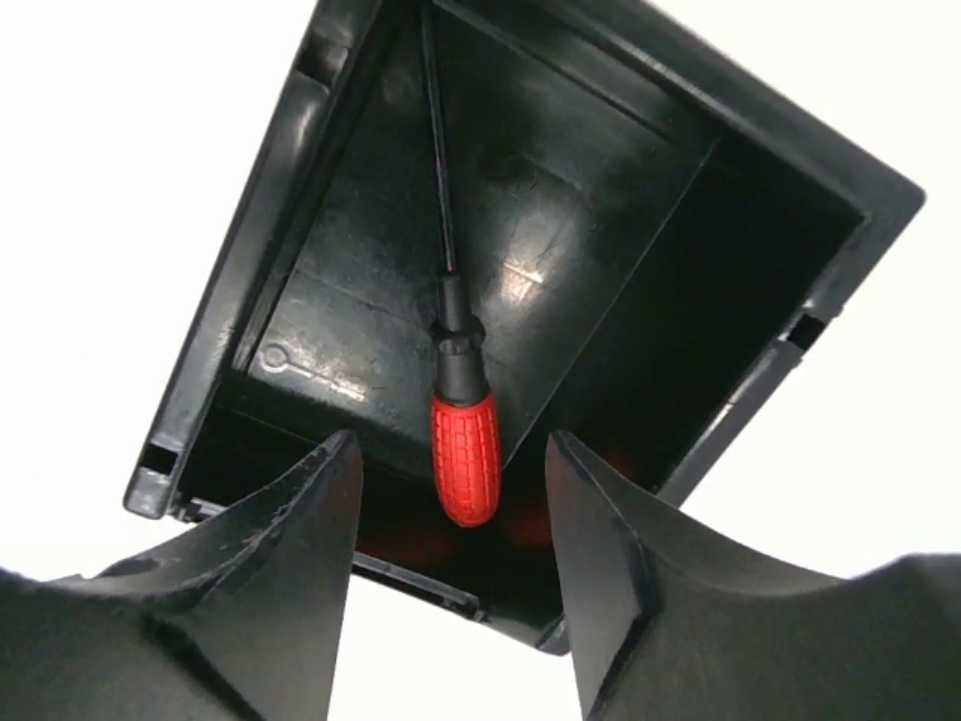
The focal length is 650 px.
Check whether the end effector's approach axis comes within 3.3 cm of the screwdriver at [466, 452]. Yes or no?
No.
At which pixel can you see the black bin, and how far away, in centimeters?
[260, 226], 12.0 cm
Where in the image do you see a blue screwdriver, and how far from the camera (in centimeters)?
The camera can't see the blue screwdriver from here.
